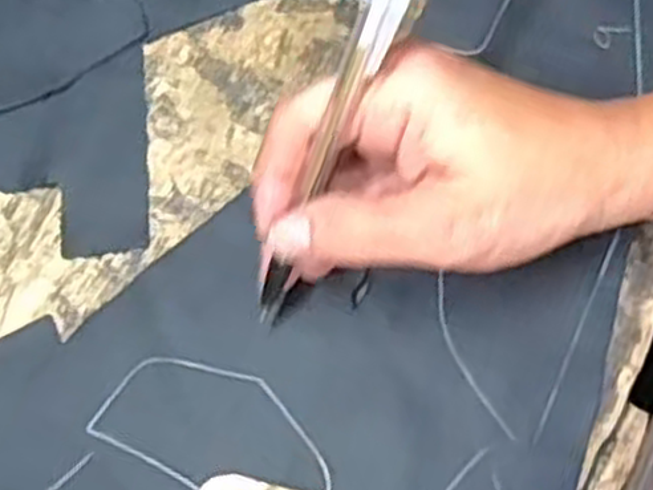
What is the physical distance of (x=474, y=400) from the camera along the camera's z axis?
32.2cm

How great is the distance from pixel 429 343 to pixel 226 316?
2.76 inches

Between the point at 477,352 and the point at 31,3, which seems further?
the point at 31,3

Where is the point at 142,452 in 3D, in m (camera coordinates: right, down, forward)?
(-0.059, 0.066, 0.326)

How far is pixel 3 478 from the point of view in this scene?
0.327 metres

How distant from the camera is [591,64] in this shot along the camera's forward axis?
1.166 feet

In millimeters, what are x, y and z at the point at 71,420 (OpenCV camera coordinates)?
(-83, 57, 330)

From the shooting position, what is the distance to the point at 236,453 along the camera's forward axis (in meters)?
0.323

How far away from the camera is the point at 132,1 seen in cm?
37.2

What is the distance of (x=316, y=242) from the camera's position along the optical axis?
0.914 ft

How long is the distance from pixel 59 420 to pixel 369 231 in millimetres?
132

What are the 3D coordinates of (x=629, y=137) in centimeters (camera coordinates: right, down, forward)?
(9.1, -3.2, 27.8)

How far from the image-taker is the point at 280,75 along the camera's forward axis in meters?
0.363

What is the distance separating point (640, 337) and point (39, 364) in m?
0.205

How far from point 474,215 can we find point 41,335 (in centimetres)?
16.1

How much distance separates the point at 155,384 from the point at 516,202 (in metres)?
0.139

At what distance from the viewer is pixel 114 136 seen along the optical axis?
358 millimetres

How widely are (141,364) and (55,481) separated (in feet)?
0.146

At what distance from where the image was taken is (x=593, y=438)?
1.048 feet
